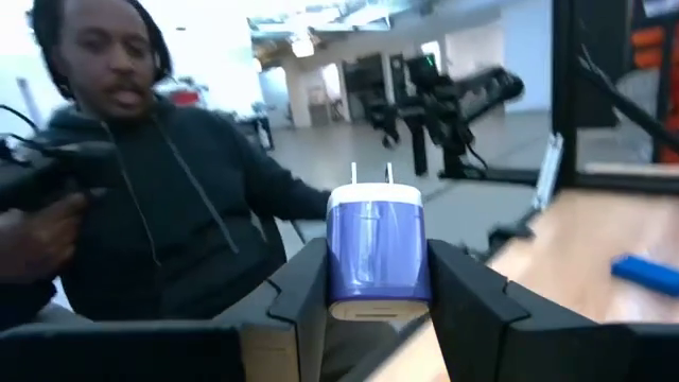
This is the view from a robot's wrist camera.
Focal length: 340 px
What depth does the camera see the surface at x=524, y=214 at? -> Approximately 59.4 centimetres.
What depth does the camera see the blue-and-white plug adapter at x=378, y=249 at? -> Approximately 8.9 centimetres.
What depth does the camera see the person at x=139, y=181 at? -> Approximately 49.7 centimetres.
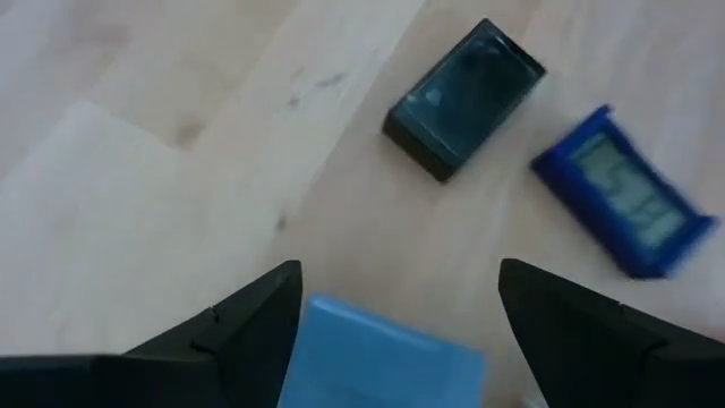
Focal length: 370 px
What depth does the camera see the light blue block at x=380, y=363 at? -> Approximately 10.0 centimetres.
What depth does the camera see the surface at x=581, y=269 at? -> Approximately 14.3 centimetres.
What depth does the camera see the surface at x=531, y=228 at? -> Approximately 14.5 centimetres.
